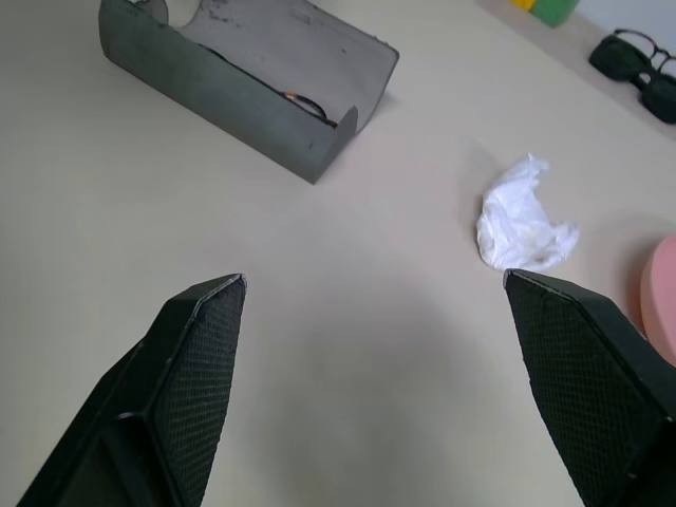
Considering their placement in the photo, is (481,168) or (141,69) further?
(481,168)

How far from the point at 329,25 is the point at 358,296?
0.193m

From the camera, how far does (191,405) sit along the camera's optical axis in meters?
0.067

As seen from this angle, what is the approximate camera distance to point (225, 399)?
86 millimetres

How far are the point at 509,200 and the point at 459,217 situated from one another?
0.109ft

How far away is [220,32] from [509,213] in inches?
9.50

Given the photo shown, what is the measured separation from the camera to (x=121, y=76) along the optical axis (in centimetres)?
25.4

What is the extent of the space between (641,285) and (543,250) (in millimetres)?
69

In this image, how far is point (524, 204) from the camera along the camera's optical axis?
0.270 metres

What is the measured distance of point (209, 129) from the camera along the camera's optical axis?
24.9cm

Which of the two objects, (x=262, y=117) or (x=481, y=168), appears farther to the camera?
(x=481, y=168)

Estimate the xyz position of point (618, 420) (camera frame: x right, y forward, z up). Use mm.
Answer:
(42, 61, -25)

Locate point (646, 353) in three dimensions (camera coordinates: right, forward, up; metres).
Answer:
(0.047, 0.062, -0.015)

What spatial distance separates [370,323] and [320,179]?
0.322ft

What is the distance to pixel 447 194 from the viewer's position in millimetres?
281

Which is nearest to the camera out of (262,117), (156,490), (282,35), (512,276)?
(156,490)

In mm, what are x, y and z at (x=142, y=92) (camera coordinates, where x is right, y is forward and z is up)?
(-116, 251, 97)

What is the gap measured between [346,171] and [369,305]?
9.6 centimetres

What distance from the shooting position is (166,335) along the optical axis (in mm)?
67

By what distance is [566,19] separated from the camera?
1.871 feet

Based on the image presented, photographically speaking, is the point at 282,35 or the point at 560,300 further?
the point at 282,35

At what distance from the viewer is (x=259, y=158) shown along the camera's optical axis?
24.7 cm

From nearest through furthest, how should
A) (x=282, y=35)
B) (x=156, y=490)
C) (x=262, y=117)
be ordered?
(x=156, y=490), (x=262, y=117), (x=282, y=35)
